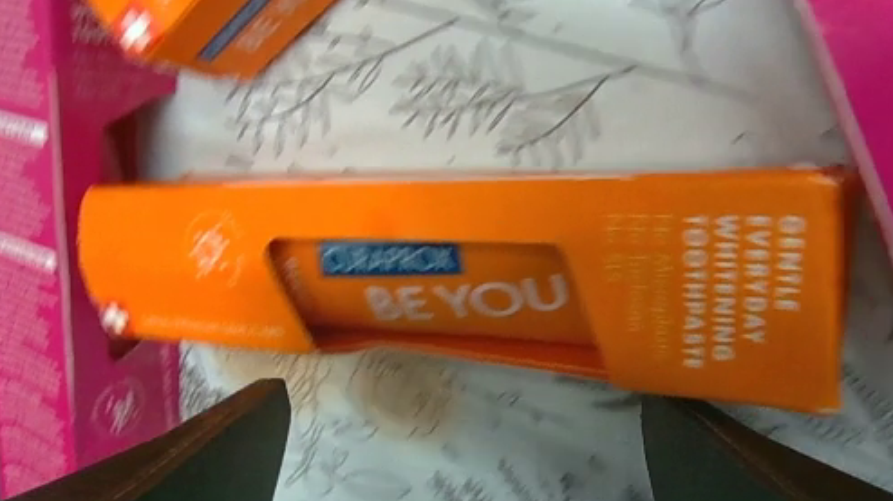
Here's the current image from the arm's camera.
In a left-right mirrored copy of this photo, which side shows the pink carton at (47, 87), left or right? Right
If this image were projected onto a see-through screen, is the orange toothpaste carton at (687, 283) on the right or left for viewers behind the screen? Left
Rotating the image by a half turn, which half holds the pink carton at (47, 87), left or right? Right
